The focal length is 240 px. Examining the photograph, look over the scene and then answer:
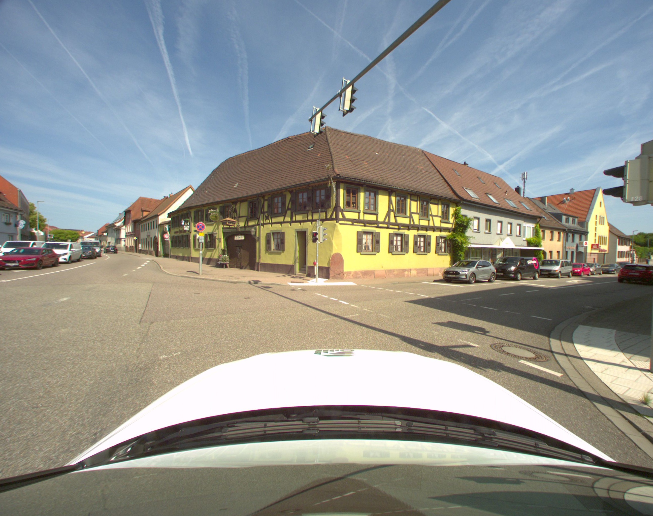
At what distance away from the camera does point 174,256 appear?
31.6m

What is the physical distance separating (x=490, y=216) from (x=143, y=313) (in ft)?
87.8

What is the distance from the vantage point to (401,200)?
698 inches

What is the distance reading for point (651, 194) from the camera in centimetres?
358

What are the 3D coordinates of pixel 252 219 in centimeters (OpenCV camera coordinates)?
(-659, -303, 2046)

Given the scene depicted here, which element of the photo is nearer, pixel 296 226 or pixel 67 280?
pixel 67 280

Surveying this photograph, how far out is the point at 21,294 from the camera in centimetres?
809

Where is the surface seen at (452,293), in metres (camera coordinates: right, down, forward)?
(5.41, 1.64, 10.86)

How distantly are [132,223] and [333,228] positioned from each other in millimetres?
57817

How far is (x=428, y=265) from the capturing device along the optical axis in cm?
1960

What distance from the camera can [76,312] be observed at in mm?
5876

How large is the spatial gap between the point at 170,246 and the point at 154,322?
32.7 metres

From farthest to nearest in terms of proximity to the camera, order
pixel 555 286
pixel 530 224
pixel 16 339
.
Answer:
pixel 530 224 > pixel 555 286 > pixel 16 339

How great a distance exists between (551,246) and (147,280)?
40.5 metres

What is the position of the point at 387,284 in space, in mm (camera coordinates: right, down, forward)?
(3341, 1662, 14497)

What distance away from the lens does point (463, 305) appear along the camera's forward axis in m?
8.19

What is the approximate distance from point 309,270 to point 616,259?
54458 mm

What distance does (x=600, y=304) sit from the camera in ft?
29.8

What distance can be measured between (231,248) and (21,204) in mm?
39722

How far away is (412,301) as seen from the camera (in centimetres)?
866

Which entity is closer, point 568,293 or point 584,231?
point 568,293

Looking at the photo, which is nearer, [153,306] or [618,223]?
[153,306]

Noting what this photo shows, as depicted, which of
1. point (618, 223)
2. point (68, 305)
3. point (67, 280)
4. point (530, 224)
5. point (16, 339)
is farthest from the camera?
point (618, 223)
